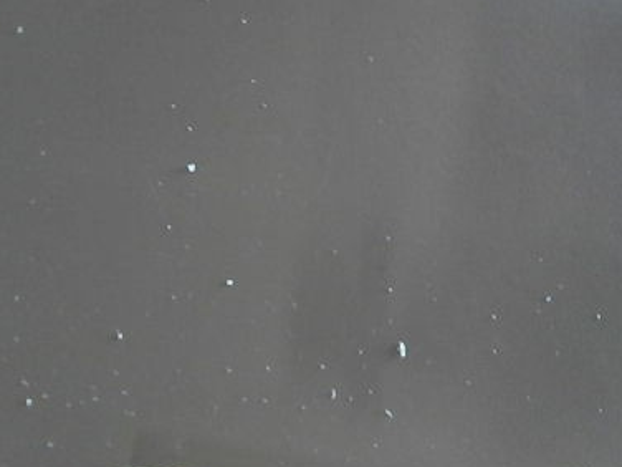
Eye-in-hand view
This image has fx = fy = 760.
Input: what is distance between the surface at <310, 30> and the surface at <14, 96>
Tell me briefly.
Output: It comes to 119 millimetres.
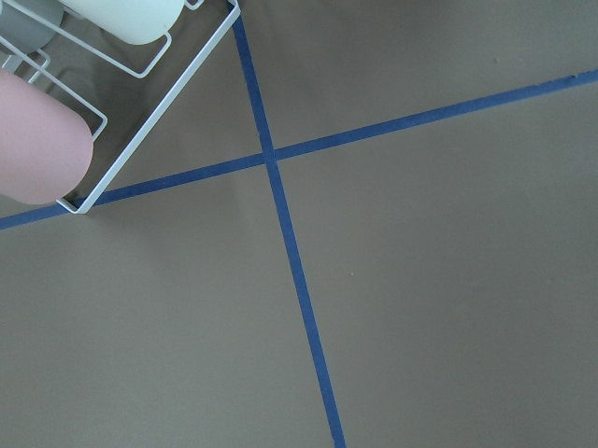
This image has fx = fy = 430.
Input: what is distance between the surface at <357, 413> and the surface at <127, 420>
Tell me briefly.
Output: It comes to 203 millimetres.
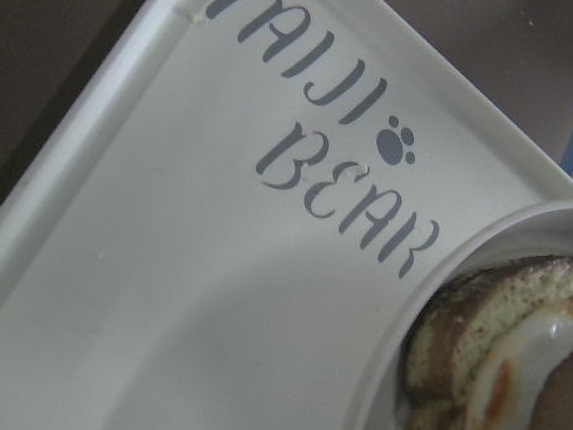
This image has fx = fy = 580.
Input: what is distance between the surface at <426, 374> and the surface at <305, 136>
Tell me briefly.
Output: It comes to 99 millimetres.
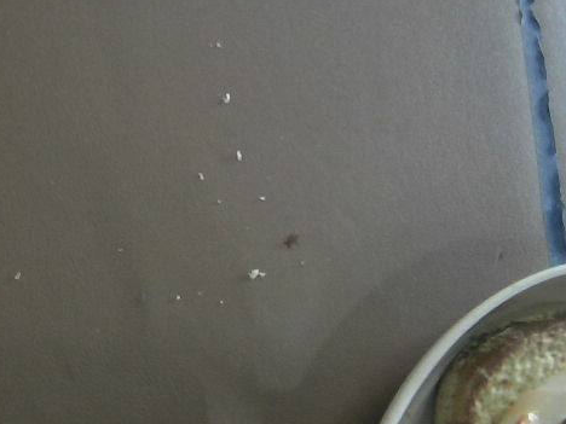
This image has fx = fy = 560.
Input: what is distance between the surface at <564, 334> and the surface at <535, 418>
Tell me briefly.
Output: It comes to 32 millimetres.
